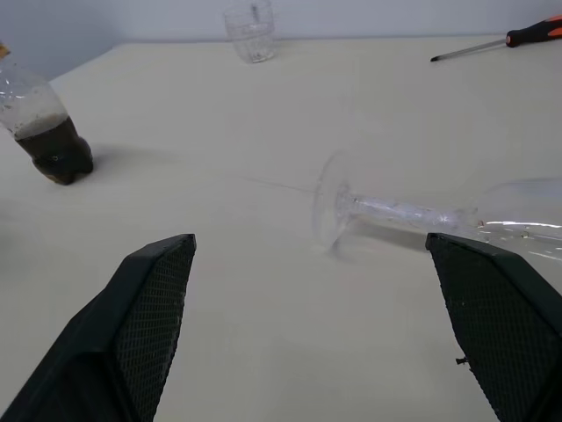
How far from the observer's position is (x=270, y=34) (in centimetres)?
59.7

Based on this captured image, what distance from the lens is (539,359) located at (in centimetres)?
6.0

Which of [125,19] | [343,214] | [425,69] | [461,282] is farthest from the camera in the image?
[125,19]

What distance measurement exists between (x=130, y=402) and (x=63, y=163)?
0.40 meters

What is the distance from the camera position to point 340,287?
0.753 feet

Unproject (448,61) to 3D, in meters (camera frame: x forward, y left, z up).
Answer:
(0.449, -0.227, 0.196)

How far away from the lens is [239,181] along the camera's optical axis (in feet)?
1.13

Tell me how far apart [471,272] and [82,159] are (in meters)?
0.43

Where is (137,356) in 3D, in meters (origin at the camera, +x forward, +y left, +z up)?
(0.064, 0.026, -0.027)

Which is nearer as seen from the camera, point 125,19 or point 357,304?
point 357,304

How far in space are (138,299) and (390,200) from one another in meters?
0.24

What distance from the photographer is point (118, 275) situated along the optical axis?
0.229 ft

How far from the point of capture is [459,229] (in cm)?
21.0

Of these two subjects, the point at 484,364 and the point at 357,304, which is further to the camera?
the point at 357,304

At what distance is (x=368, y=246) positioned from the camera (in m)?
0.25

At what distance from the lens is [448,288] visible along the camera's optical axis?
9.1cm

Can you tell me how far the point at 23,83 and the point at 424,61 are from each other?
18.78 inches

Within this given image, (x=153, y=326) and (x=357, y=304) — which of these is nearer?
(x=153, y=326)

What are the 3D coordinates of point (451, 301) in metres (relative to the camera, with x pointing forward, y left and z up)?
(0.089, -0.046, -0.024)

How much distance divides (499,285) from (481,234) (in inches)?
7.19

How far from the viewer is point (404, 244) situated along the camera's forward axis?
0.24 metres

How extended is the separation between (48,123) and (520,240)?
437 millimetres

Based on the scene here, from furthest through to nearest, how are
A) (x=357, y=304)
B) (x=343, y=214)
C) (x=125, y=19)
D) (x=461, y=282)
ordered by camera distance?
(x=125, y=19), (x=343, y=214), (x=357, y=304), (x=461, y=282)
